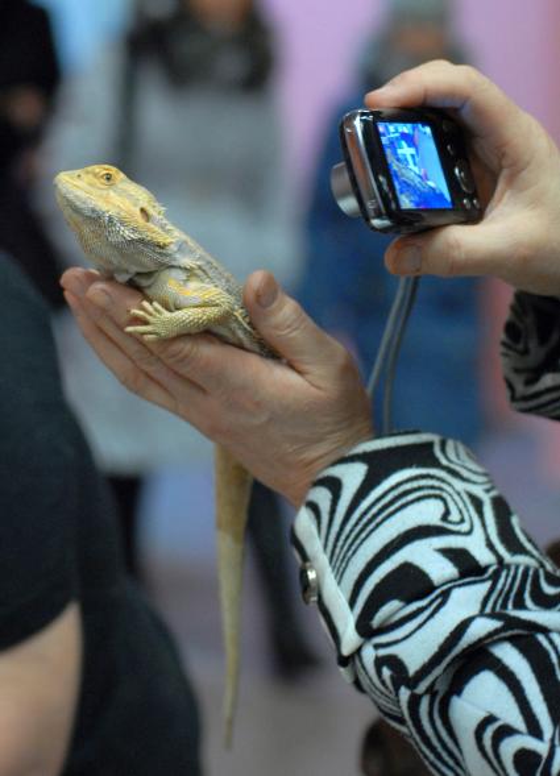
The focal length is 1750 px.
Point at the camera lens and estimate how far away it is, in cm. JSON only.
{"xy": [344, 191], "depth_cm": 93.8}
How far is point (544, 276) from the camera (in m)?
0.947
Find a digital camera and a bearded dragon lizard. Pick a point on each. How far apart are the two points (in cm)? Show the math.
Digital camera: at (405, 170), depth: about 94.3 cm
Bearded dragon lizard: at (165, 315), depth: about 99.2 cm
Offset across the image: about 15.3 cm
Depth offset = 99.2 - 94.3 = 4.9 cm
Total distance = sqrt(offset across the image^2 + depth offset^2) = sqrt(15.3^2 + 4.9^2) = 16.1 cm
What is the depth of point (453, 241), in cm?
92.1
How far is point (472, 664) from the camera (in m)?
0.887
